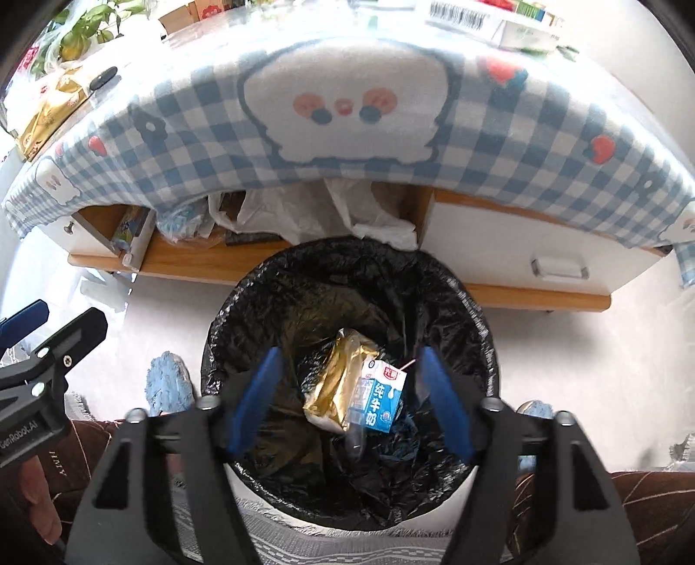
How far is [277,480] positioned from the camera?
196mm

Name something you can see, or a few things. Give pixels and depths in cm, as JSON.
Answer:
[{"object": "gold wrapper", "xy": [336, 383], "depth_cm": 41.8}, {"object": "black bag", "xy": [244, 300], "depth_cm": 25.4}]

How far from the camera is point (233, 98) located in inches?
4.11

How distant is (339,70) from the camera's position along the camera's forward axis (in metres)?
0.092

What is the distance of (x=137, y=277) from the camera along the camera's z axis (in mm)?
561

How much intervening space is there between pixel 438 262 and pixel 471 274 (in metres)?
0.097

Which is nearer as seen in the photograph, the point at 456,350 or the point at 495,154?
the point at 495,154

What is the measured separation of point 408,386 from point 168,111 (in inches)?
18.02

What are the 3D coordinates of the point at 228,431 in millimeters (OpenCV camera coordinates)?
(-38, 45, 65)

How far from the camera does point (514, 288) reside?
0.345 metres

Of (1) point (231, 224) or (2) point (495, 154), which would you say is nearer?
(2) point (495, 154)

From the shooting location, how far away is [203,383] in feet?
0.701

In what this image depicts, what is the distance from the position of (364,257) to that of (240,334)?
0.154m

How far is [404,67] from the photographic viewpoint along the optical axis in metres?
0.088

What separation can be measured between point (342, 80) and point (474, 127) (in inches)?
2.69

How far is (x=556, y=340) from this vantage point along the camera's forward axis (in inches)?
18.52

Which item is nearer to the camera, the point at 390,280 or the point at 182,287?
the point at 390,280

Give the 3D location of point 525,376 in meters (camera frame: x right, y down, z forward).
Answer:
(0.352, 0.192, 0.446)
